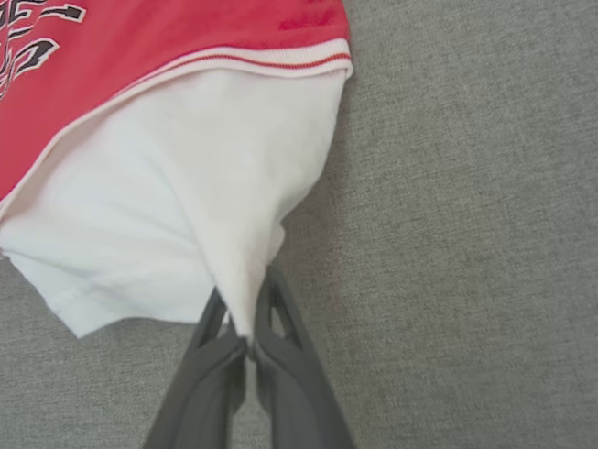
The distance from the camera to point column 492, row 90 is fifteen centimetres.
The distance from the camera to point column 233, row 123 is fifteen centimetres.
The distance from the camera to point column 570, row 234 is thirteen centimetres.
